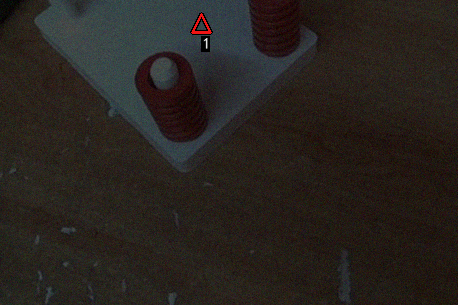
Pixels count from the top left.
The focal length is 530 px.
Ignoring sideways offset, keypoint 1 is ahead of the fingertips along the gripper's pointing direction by 26.0 centimeters.
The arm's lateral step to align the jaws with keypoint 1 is 2.8 centimeters left.
